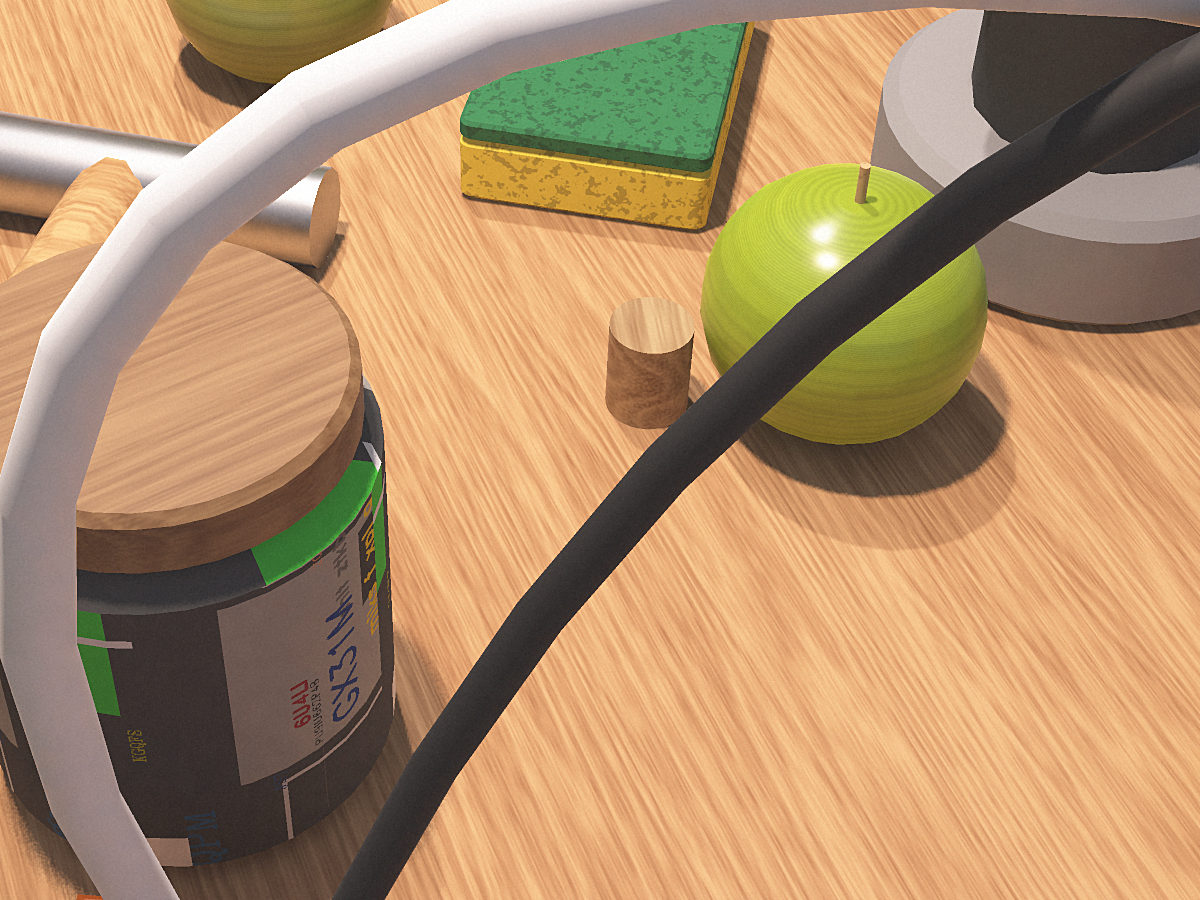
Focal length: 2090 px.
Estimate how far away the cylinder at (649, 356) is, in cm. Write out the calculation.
Physical size ≈ 3.3 cm
Endpoints: (645, 428), (653, 297)
Size in the image = √((653 − 645)² + (428 − 297)²) = 131 px
Distance from the camera = focal length × physical size / size in the image = 2090 × 3.3 / 131 = 52.6 cm
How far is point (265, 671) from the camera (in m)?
0.384
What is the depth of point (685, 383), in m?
0.516
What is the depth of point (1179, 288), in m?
0.544
